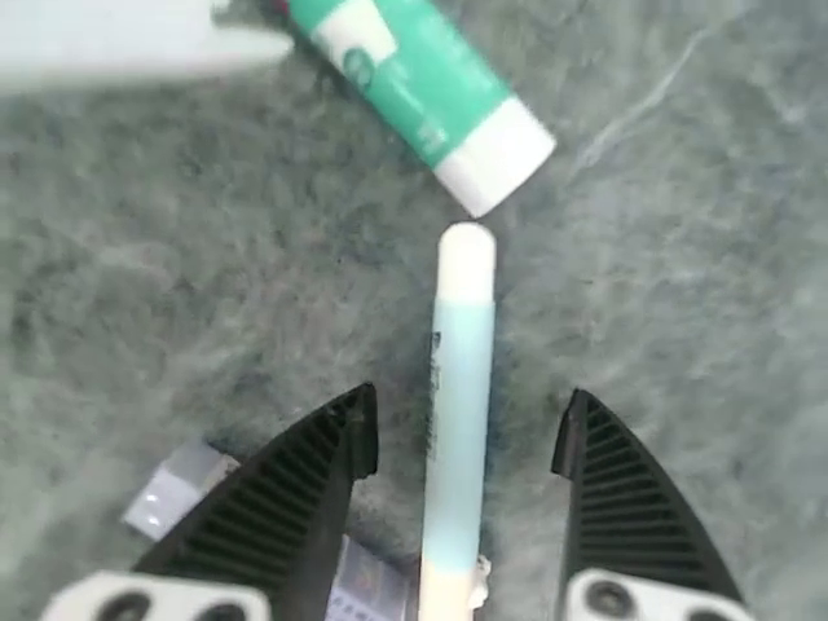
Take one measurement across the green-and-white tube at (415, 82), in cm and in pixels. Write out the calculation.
Actual span ≈ 2.0 cm
Edge pixels: (380, 115), (463, 38)
Span in the image = √((463 − 380)² + (115 − 38)²) = 113 px
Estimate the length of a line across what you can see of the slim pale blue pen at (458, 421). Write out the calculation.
Actual span ≈ 1.2 cm
Edge pixels: (429, 420), (486, 423)
Span in the image = √((486 − 429)² + (423 − 420)²) = 57 px
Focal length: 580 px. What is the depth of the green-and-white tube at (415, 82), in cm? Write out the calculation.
Distance = focal length × actual span / span in the image = 580 × 2.0 / 113 = 10.3 cm
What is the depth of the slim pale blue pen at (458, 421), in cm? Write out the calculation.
Distance = focal length × actual span / span in the image = 580 × 1.2 / 57 = 12.2 cm
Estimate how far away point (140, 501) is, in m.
0.116
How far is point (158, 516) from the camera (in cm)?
11.6
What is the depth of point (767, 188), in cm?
12.2
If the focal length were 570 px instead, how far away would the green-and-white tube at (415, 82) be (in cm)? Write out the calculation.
Distance = focal length × actual span / span in the image = 570 × 2.0 / 113 = 10.1 cm
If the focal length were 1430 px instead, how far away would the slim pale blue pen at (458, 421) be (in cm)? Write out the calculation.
Distance = focal length × actual span / span in the image = 1430 × 1.2 / 57 = 30.1 cm
